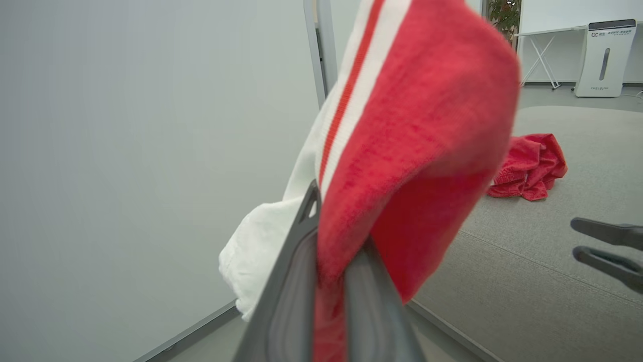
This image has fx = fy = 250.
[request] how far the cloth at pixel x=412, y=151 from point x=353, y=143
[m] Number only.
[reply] 0.016
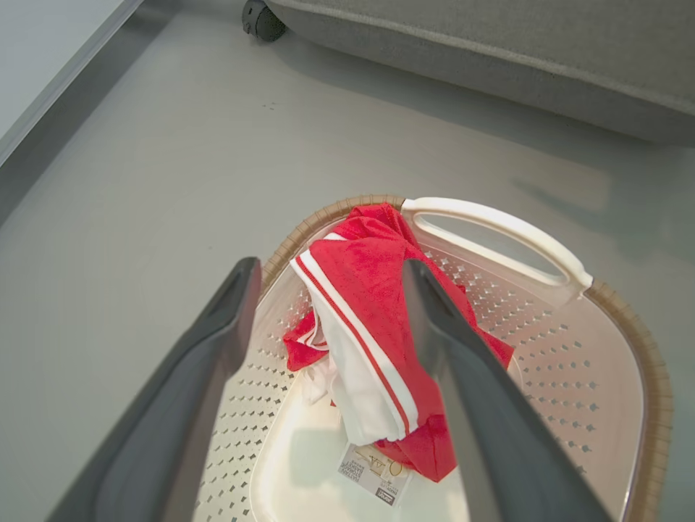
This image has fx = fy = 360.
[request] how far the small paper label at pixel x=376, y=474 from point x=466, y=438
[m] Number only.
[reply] 0.289
